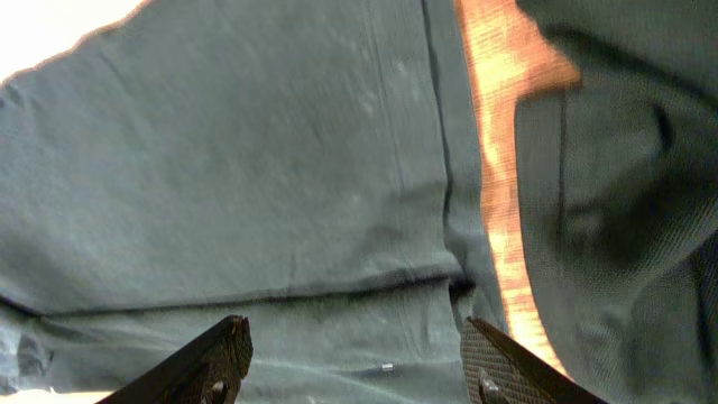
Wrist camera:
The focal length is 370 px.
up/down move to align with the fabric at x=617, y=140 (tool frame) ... 0.041 meters up
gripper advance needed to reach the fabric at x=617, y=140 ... 0.042 meters
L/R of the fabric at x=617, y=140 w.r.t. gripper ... right
